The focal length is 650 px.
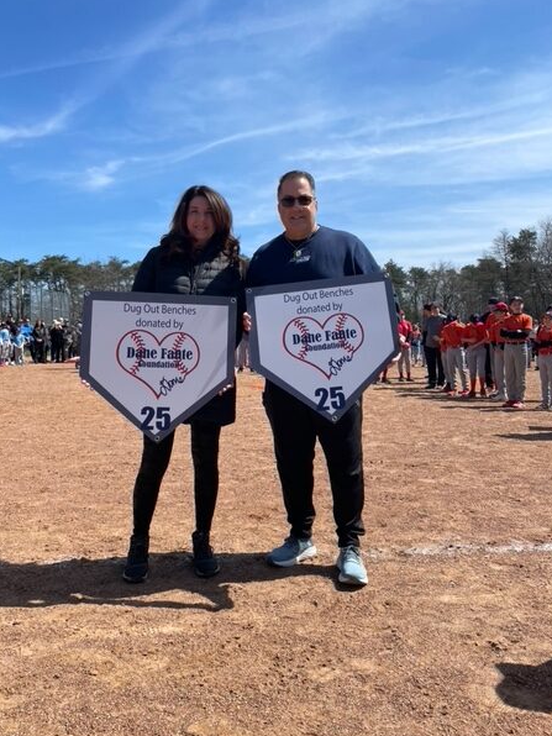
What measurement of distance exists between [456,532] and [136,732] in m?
2.85

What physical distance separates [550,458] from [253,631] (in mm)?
5350

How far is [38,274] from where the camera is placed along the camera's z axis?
253ft

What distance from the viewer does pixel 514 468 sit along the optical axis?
6.81 meters

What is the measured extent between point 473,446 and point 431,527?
3.81 metres

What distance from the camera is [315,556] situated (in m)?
4.07

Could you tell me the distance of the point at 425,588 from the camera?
3.52 metres

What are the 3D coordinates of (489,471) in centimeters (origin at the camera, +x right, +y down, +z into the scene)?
(218, 105, 667)

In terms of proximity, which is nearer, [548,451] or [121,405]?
[121,405]

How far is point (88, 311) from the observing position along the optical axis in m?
3.57

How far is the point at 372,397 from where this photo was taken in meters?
15.3

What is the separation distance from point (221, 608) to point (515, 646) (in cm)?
140

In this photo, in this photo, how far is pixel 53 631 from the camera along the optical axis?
9.98 ft

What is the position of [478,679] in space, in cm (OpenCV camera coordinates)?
(81, 125, 262)

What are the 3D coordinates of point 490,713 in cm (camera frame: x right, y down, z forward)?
(79, 126, 240)

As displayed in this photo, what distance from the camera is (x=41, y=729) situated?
229 centimetres

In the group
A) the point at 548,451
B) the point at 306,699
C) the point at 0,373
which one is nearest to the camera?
the point at 306,699

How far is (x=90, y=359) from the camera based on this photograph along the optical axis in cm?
356

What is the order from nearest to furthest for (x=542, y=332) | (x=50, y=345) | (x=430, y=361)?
(x=542, y=332) → (x=430, y=361) → (x=50, y=345)

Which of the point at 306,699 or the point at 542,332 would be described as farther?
the point at 542,332

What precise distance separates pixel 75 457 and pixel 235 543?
12.2 feet

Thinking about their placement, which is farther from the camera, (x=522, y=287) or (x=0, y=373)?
(x=522, y=287)

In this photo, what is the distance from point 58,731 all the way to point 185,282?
2.25 metres
